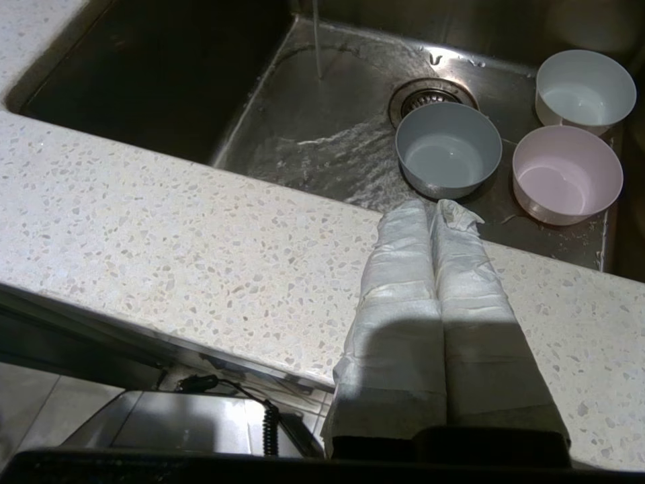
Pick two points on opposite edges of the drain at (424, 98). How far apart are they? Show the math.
Real size ≈ 11.0 cm
Edge pixels: (389, 107), (465, 89)
Apparent size = √((465 - 389)² + (107 - 89)²) = 78 px
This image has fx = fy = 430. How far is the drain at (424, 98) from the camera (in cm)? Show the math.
Distance from the camera = focal length × real size / apparent size = 430 × 11.0 / 78 = 60.6 cm
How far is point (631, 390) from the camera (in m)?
0.213
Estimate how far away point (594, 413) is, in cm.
20.7
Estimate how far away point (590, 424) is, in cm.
20.4
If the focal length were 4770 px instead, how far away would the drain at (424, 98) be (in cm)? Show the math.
Distance from the camera = focal length × real size / apparent size = 4770 × 11.0 / 78 = 672.7 cm
